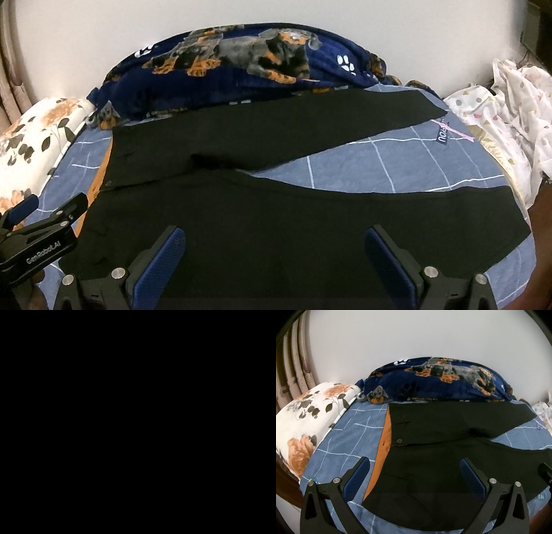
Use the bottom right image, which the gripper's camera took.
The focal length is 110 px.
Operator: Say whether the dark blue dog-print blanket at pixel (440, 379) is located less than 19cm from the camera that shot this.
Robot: No.
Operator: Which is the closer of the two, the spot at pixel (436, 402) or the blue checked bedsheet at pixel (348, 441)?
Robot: The blue checked bedsheet at pixel (348, 441).
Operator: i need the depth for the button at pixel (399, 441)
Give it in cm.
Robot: 27cm.
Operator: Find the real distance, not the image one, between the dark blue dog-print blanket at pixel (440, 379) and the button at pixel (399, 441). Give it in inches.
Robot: 11in.
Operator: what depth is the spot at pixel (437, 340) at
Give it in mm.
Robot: 391mm.
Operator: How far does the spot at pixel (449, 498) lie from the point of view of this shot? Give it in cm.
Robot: 16cm.
